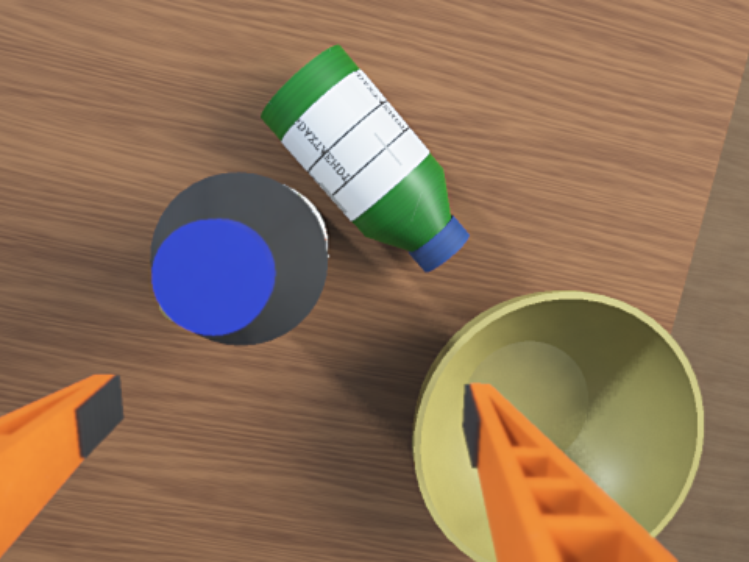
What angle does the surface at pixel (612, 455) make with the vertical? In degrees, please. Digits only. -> 45
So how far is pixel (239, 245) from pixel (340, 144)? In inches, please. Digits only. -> 5.1
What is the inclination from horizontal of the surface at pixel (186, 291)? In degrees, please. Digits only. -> 0
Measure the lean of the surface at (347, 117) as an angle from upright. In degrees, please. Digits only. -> 83
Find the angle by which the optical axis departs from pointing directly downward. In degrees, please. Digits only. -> 8
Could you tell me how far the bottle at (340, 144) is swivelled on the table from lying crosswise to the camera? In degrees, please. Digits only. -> 49
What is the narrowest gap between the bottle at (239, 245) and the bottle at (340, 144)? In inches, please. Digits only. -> 0.4
